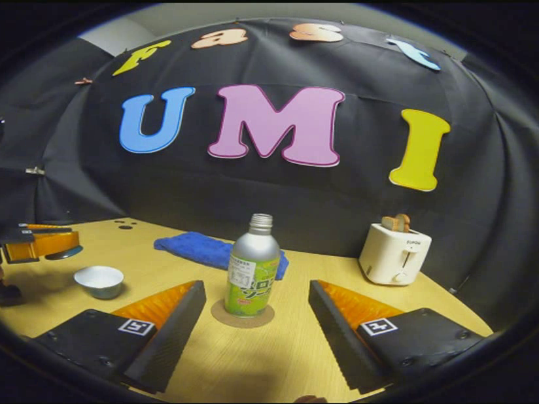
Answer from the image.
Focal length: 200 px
Prompt: How wide does the bottle at 254,253 measure?
Response: Approx. 0.060 meters

Prompt: the depth at the round brown coaster at 246,323?
Response: Approx. 0.246 meters

Prompt: I'd like the distance from the camera to the bottle at 254,253.
Response: Approx. 0.231 meters

